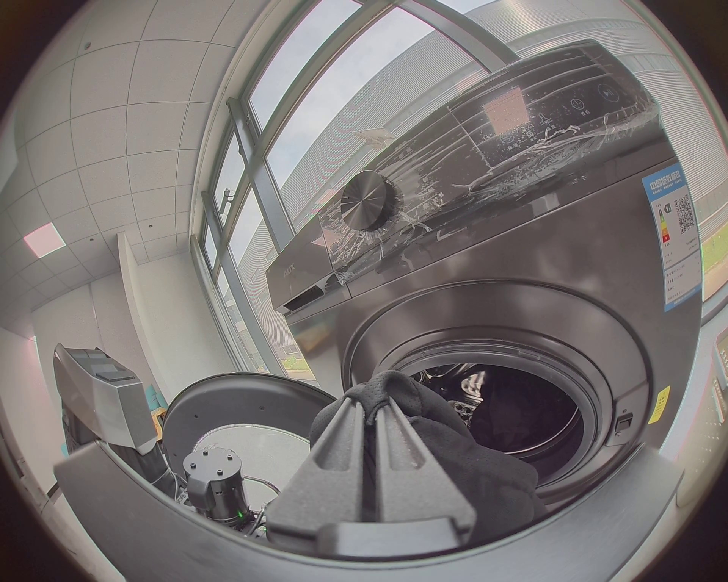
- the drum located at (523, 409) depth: 11.4in
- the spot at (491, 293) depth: 5.9in
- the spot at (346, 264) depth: 8.6in
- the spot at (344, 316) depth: 10.3in
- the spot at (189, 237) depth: 113.6in
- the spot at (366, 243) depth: 7.7in
